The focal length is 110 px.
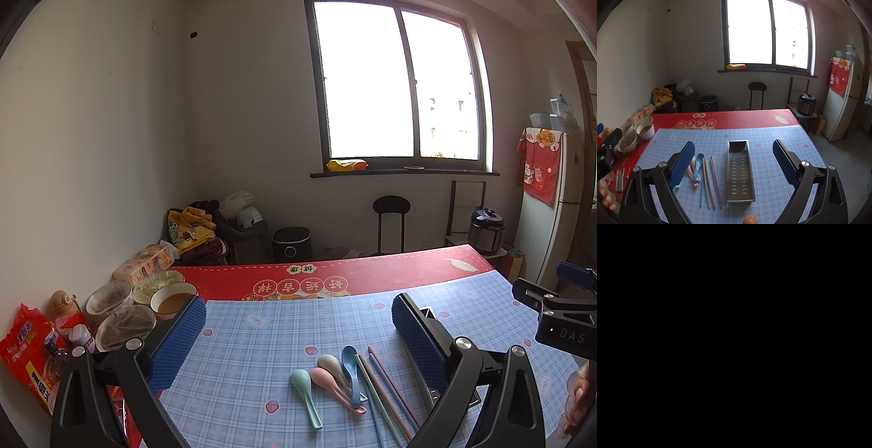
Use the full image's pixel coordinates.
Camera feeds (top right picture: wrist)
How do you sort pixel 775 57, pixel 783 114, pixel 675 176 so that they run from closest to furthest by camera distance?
pixel 675 176, pixel 783 114, pixel 775 57

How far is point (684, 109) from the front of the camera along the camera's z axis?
1364mm

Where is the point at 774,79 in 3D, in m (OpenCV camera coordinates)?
(0.578, -0.479, 1.335)

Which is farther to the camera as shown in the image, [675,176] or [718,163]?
[718,163]

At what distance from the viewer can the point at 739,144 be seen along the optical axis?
485 millimetres

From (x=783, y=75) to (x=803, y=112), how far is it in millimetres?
571

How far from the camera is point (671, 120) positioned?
71.9cm

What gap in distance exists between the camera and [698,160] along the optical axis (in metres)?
0.413

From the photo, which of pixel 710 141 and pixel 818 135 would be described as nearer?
pixel 710 141

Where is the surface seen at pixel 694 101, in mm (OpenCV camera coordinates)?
(-539, -182, 1422)

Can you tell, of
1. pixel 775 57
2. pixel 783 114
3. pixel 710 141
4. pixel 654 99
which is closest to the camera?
pixel 710 141

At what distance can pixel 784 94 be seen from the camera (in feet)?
4.742

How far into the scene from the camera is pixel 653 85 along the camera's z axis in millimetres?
987

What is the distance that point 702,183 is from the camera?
0.330 metres

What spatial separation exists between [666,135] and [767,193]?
0.630m

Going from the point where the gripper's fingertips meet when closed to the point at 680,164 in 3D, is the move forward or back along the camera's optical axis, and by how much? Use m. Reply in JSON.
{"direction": "back", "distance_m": 0.048}

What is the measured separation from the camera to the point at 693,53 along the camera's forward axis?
1.162m

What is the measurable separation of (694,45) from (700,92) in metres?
0.671

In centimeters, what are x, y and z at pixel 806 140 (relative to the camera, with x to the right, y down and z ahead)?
(41.3, 14.5, 47.7)

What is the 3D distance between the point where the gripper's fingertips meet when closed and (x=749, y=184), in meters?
0.304

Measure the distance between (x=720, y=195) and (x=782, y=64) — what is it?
5.542 ft

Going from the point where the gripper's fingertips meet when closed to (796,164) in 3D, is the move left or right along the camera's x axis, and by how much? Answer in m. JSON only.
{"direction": "right", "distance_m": 0.050}

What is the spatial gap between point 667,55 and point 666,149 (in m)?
1.343

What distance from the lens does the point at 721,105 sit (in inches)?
60.34

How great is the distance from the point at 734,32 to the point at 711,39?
1.119 ft

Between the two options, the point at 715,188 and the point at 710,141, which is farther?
the point at 710,141

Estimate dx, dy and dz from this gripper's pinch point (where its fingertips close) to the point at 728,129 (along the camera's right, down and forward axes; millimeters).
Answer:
(-27, 52, 481)
